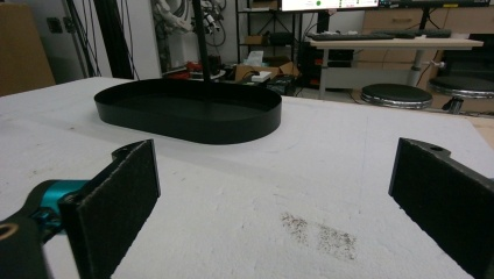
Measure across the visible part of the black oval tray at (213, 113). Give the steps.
True size ≈ 25.6 cm
Edge pixels: (95, 104), (280, 118)
Size in the image = sqrt((280 - 95)^2 + (118 - 104)^2) = 186 px
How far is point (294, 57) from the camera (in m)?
2.96
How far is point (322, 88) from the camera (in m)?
1.78
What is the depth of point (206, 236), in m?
0.17
